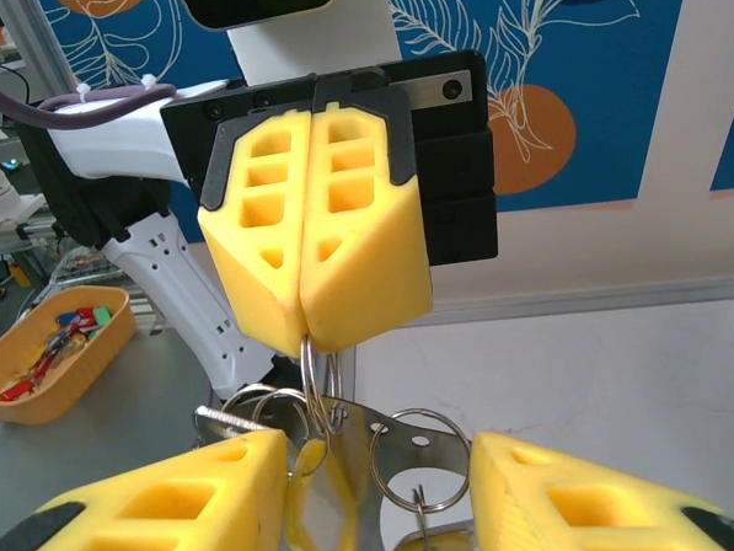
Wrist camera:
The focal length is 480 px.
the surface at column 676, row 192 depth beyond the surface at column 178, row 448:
0.105 m
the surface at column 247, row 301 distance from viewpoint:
0.103 m
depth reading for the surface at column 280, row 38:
0.152 m
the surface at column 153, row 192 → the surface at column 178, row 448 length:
0.347 m
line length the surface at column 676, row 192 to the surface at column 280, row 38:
0.766 m
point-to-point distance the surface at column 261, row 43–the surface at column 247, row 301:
0.094 m
